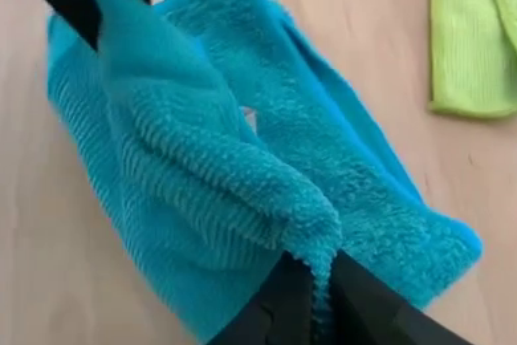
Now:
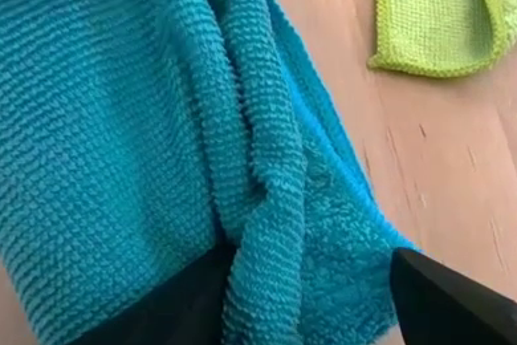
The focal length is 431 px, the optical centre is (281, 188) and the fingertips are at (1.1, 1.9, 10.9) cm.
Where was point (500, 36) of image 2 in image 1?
out of view
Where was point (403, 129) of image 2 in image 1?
[455, 157]
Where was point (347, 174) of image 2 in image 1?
[402, 189]
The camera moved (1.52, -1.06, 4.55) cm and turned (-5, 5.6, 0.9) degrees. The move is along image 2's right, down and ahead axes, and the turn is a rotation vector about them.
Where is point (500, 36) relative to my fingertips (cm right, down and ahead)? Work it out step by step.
Match in image 1: out of view, so can't triangulate
Depth by eye ≈ 14.7 cm
Right of the camera = (x - centre x) × depth / focal length = (500 - 281) × 14.7 / 431 = 7.5 cm
Down from the camera = (y - centre y) × depth / focal length = (36 - 188) × 14.7 / 431 = -5.2 cm
From the fingertips = (right, down, depth) - fingertips = (7.5, -5.2, 14.7) - (1.1, 1.9, 10.9) = (6.4, -7.1, 3.8) cm
Would closing now pinch that exact spot? no
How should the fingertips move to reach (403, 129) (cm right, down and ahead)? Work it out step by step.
Match in image 1: (455, 157)
Lens distortion: small, but the point shifts too little to triangulate reliably
Depth by eye ≈ 13.9 cm
Right of the camera = (x - centre x) × depth / focal length = (403 - 281) × 13.9 / 431 = 3.9 cm
Down from the camera = (y - centre y) × depth / focal length = (129 - 188) × 13.9 / 431 = -1.9 cm
From the fingertips = (right, down, depth) - fingertips = (3.9, -1.9, 13.9) - (1.1, 1.9, 10.9) = (2.8, -3.8, 3.0) cm
Would closing now pinch that exact spot? no
